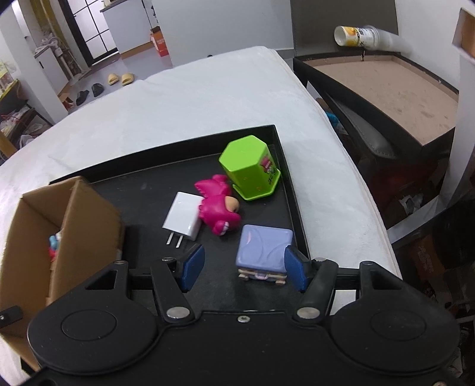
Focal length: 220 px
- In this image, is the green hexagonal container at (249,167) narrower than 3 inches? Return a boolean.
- true
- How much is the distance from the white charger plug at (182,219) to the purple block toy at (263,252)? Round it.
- Just about 4 inches.
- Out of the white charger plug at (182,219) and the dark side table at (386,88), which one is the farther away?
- The dark side table is deeper.
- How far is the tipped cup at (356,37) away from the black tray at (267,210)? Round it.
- Estimated: 22 inches.
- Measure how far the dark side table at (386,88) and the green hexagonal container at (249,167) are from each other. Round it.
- roughly 16 inches
